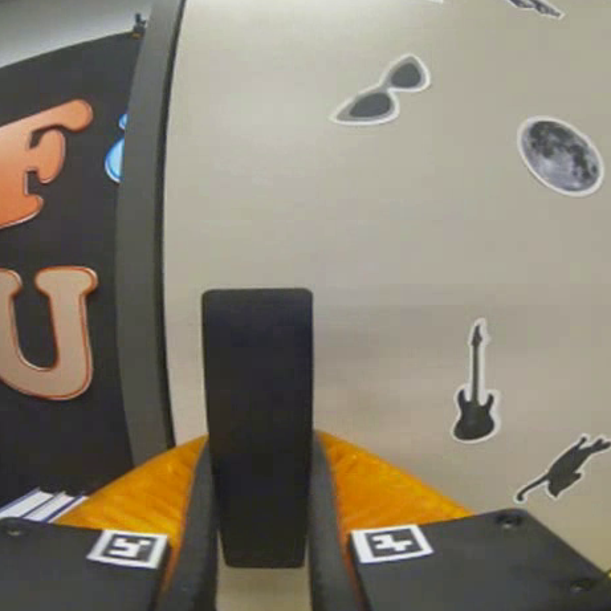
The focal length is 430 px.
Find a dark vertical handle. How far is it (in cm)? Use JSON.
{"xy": [255, 367], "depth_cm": 11.7}
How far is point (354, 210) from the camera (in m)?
0.172
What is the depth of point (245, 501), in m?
0.120
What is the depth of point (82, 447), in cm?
62.6
